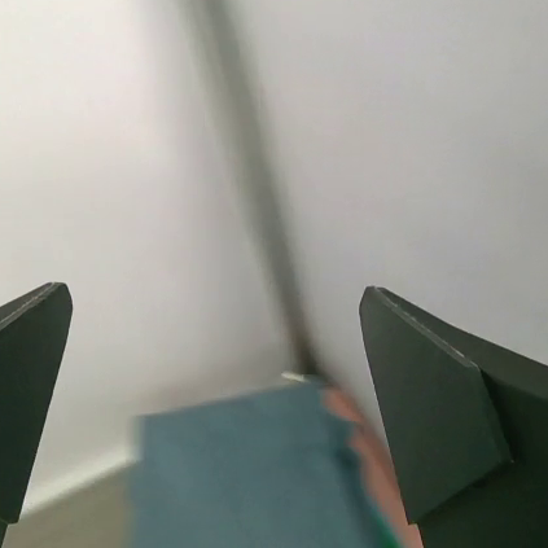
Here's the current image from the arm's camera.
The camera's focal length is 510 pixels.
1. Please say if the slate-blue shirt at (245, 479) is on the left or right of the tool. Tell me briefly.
Going by the photo, right.
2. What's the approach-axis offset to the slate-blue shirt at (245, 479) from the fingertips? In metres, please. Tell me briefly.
Approx. 0.054m.
